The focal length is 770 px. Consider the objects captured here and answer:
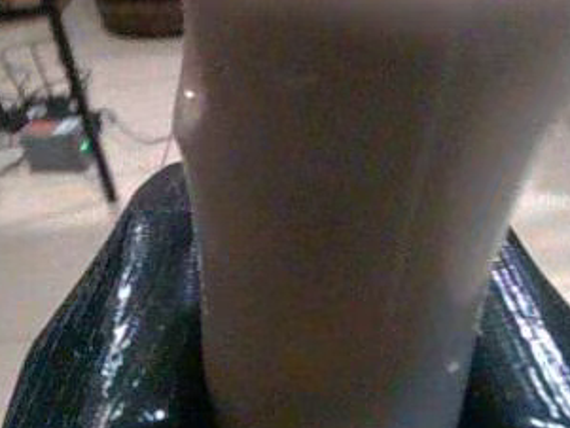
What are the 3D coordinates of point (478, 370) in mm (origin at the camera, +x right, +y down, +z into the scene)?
(15, 12, 61)

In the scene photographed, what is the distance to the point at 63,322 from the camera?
0.070 metres

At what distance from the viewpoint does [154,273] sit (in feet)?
0.214

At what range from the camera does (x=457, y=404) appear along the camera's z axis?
0.062m

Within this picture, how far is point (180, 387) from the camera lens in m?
0.059

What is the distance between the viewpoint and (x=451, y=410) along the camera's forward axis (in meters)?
0.062

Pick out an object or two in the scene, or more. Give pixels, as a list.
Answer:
- broom handle (381, 44)

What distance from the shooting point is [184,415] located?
58mm

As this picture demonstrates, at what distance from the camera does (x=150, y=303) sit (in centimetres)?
6.3

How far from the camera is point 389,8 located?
5.0cm
